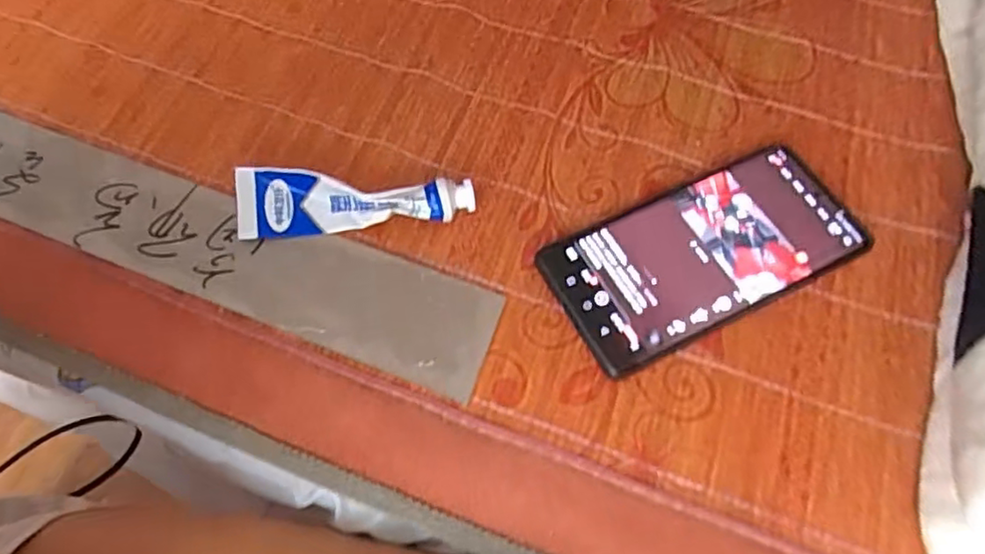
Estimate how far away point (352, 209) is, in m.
0.323
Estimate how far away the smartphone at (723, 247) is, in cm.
32.6
